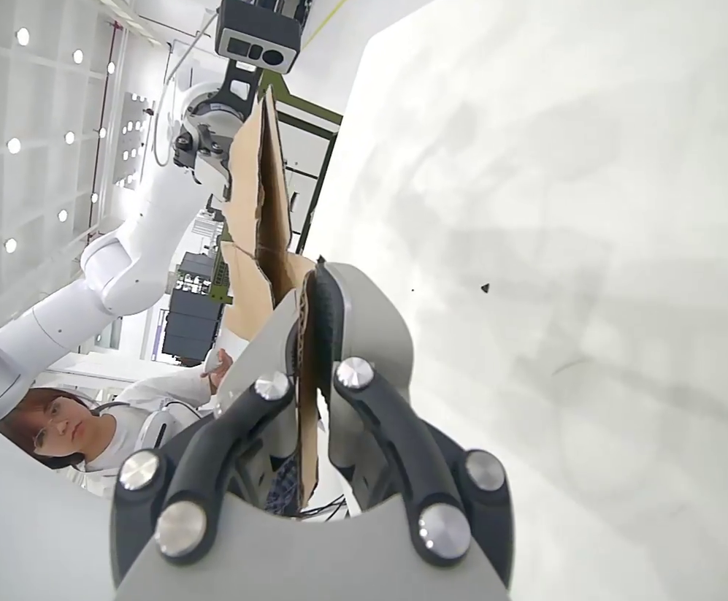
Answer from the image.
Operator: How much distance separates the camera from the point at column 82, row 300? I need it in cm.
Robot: 47.5cm
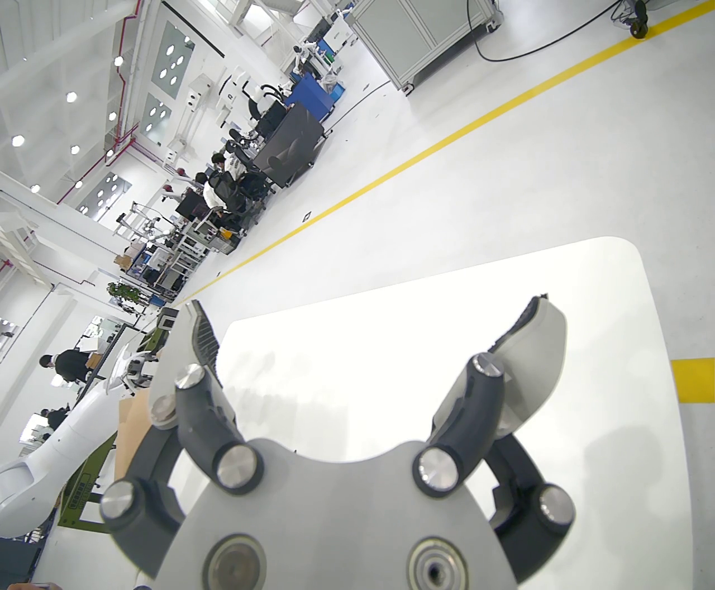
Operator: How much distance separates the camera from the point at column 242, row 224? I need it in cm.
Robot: 371.5cm
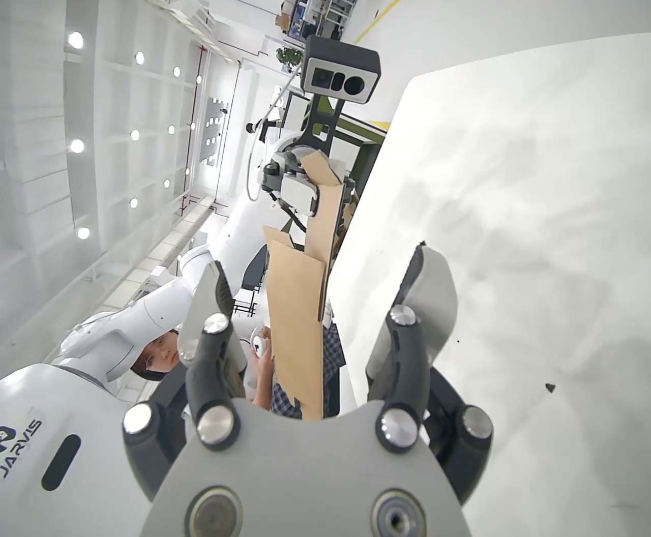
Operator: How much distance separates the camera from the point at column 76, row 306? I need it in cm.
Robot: 405.3cm
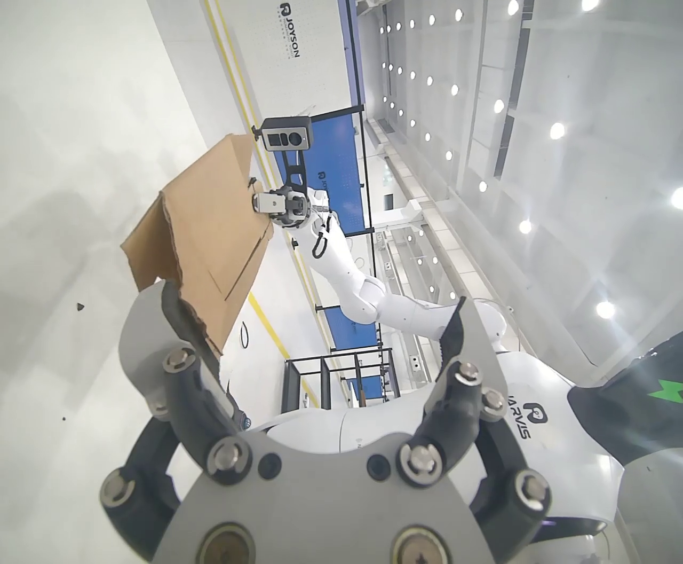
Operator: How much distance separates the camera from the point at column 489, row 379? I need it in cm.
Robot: 8.3cm
